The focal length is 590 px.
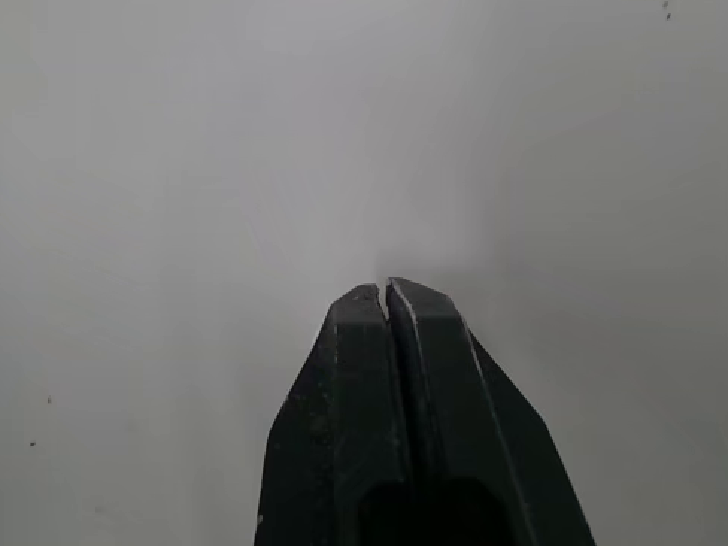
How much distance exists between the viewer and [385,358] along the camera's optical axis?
72mm

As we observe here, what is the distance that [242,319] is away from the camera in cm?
11.8

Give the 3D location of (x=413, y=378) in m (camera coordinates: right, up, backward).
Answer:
(0.006, -0.013, -0.071)

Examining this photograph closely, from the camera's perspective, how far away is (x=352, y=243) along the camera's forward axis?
113mm

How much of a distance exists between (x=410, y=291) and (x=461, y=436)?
0.099 ft

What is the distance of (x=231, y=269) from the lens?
11.7 cm

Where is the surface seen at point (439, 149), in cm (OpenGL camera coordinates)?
(1.4, 2.3, -10.7)

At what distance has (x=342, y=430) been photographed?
0.062 m

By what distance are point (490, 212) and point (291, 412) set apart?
5.8cm

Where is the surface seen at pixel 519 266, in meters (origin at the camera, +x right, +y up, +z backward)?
(0.028, 0.001, -0.107)

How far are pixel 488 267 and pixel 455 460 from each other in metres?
0.054

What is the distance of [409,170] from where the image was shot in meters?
0.108

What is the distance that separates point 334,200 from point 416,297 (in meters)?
0.035

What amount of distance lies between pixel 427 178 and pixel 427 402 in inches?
2.10

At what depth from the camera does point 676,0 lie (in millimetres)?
99

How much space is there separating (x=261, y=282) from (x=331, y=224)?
0.019 meters

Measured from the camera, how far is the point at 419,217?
0.110 meters

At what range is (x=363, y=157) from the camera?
0.109m
